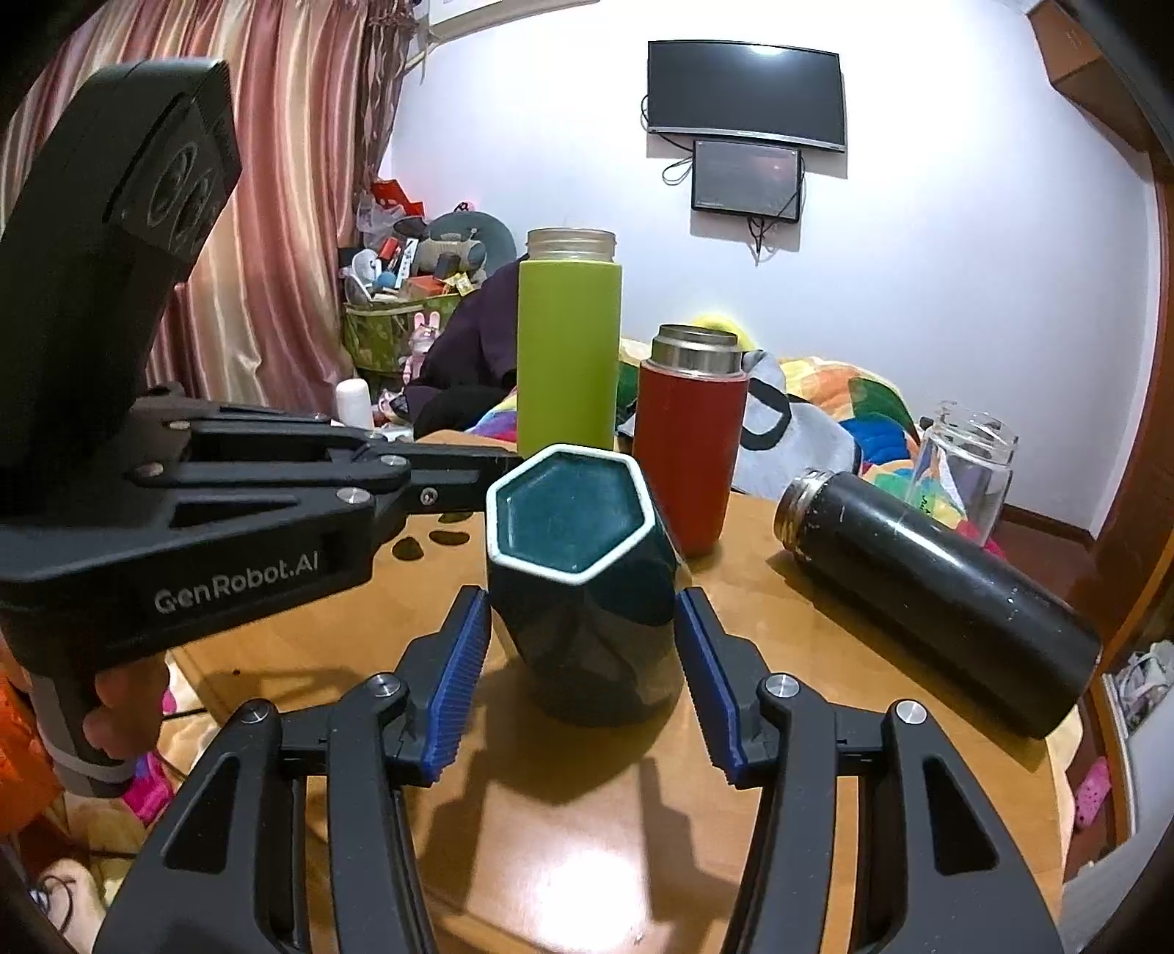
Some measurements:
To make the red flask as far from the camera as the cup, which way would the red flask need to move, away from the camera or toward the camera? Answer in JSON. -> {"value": "toward the camera"}
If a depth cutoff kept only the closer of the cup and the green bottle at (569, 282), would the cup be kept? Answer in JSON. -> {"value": "yes"}
